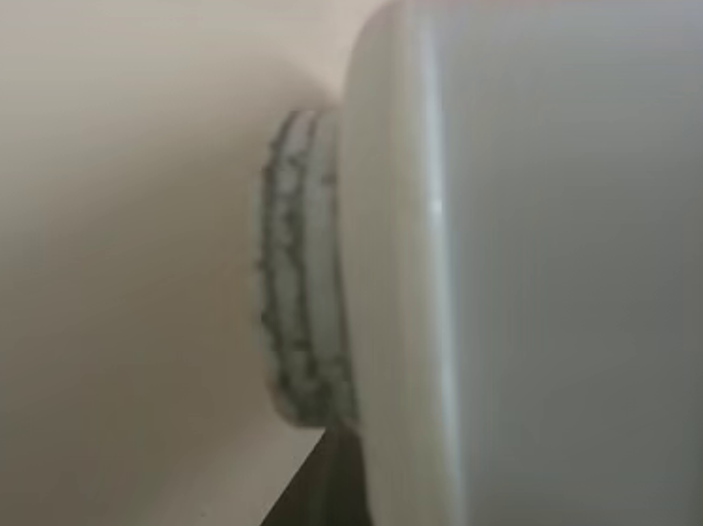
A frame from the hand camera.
The camera's distance to the point at (x=589, y=354) comes out to 5 cm.
When the point at (x=328, y=438) and the point at (x=670, y=386) are compared by distance to the camera, the closer is the point at (x=670, y=386).
The distance between the lens and the point at (x=670, y=153) is 5 cm.
The point at (x=328, y=438) and the point at (x=585, y=164) are 4 cm apart.
From where the picture was taken, the point at (x=585, y=164) is about 5 cm away.
